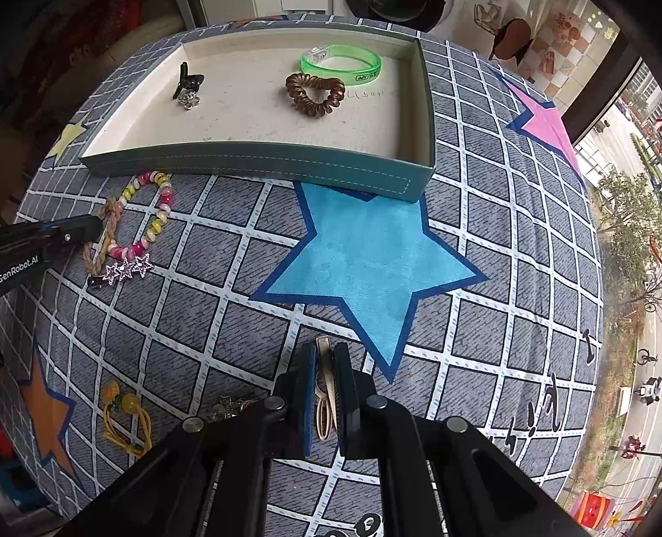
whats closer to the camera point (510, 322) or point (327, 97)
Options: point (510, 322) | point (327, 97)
point (510, 322)
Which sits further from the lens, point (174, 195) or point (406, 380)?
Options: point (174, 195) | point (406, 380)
point (174, 195)
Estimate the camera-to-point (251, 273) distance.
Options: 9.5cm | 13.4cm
13.4cm
